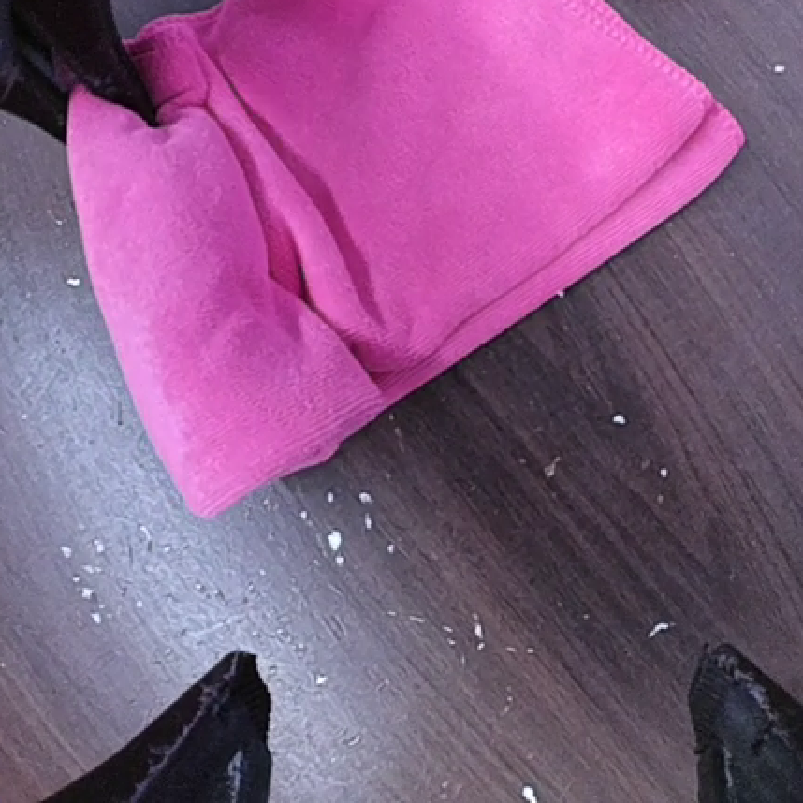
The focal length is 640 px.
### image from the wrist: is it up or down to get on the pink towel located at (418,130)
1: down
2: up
2

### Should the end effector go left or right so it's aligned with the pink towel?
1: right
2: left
2

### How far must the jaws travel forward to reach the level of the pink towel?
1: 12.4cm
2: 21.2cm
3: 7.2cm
1

